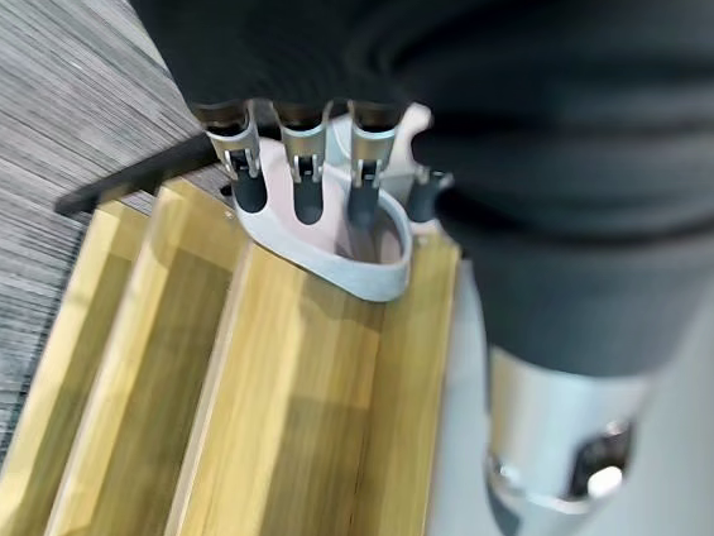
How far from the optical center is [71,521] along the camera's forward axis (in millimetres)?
353

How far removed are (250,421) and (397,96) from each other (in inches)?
10.67

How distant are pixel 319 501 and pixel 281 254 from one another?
8.58 inches

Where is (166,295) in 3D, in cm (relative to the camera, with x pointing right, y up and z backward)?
(-19.8, -2.9, -41.3)

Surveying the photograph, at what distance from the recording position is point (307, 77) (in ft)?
0.256

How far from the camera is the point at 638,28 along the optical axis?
0.126ft

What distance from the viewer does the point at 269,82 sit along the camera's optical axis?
8.1 centimetres

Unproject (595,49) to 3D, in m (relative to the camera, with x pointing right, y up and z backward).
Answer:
(0.024, 0.022, -0.041)

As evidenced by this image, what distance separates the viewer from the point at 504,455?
59 millimetres

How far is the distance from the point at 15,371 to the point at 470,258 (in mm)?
657

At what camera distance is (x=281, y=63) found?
0.075m

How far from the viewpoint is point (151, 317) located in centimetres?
40.4

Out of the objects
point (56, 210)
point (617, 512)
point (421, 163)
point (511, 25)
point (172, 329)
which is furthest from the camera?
point (56, 210)

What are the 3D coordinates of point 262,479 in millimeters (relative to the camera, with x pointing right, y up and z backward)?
(-71, -160, -293)

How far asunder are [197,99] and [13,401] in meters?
0.622

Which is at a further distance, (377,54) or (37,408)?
(37,408)

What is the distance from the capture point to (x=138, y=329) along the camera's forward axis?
393 millimetres

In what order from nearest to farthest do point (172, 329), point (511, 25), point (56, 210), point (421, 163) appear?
point (511, 25) < point (421, 163) < point (172, 329) < point (56, 210)

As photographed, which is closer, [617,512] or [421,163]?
[421,163]

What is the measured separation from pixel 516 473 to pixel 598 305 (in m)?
0.028

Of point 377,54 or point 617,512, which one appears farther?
point 617,512

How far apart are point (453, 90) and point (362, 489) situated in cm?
40.4

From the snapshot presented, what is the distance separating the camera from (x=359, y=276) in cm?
33.2
